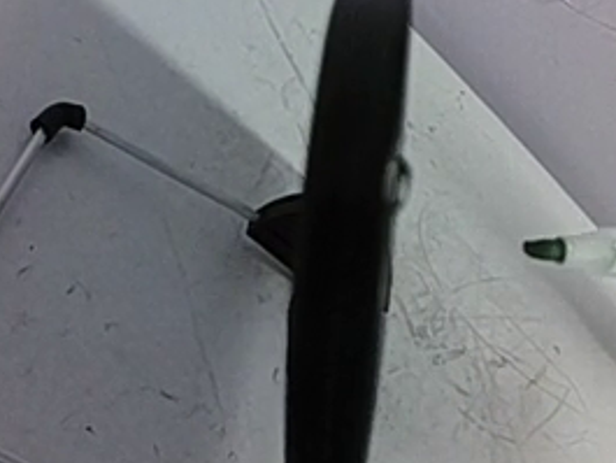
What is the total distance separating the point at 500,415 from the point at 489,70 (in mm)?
376

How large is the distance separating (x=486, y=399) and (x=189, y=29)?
0.851 ft

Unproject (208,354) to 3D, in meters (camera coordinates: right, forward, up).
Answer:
(-0.038, 0.298, -0.047)

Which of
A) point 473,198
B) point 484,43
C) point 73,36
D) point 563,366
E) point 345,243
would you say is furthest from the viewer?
point 484,43

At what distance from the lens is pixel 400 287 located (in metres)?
0.412

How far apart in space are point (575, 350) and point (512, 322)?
65mm

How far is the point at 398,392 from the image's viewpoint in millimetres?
357

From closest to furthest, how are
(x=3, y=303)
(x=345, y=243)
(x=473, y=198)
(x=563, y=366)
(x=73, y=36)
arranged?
(x=345, y=243) < (x=3, y=303) < (x=73, y=36) < (x=563, y=366) < (x=473, y=198)

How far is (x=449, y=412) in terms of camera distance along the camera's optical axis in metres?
0.372

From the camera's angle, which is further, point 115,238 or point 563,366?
point 563,366

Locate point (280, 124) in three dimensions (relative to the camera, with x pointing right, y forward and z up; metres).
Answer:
(-0.015, 0.434, 0.059)

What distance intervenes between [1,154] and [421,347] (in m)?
0.220

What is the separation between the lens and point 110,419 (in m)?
0.251

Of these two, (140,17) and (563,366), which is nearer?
(140,17)

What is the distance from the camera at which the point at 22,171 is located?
0.290 meters

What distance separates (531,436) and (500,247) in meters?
0.150

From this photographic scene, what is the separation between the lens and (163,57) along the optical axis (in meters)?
0.403

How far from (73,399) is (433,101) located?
0.427m

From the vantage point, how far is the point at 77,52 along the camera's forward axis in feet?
1.171

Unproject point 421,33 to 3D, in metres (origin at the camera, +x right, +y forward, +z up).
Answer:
(0.103, 0.694, 0.178)

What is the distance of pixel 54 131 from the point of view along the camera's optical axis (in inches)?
12.31

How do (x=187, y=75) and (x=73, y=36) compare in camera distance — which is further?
(x=187, y=75)

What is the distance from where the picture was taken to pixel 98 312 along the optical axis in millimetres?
276
